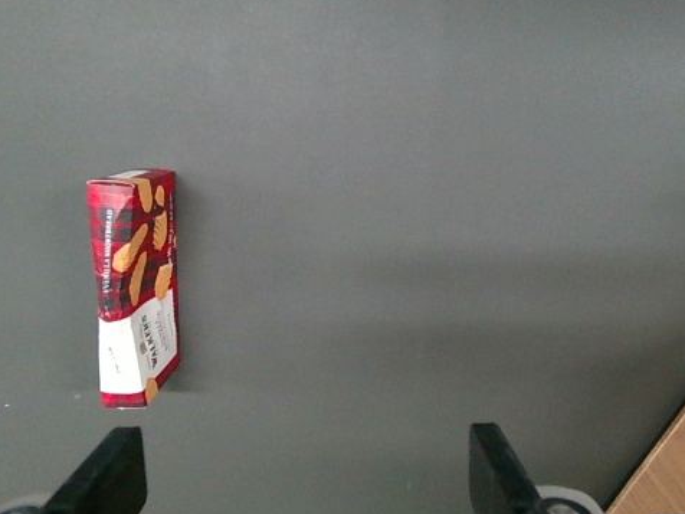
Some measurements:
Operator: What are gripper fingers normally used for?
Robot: They are used for grasping and holding objects.
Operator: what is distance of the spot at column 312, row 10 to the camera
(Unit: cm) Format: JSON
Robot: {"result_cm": 49.3}
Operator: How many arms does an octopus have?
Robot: An octopus has eight arms.
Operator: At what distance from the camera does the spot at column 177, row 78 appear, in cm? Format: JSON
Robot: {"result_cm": 50.6}
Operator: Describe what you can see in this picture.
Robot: A red tartan box of shortbread with a white label lies on a plain grey surface, with two black gripper fingers at the bottom edge and a bit of wood in the lower right corner.
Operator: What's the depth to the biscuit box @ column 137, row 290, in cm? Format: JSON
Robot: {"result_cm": 46.6}
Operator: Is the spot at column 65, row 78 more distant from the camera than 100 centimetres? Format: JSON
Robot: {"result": false}
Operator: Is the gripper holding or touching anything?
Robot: No, the gripper is open and isn't holding or touching anything.
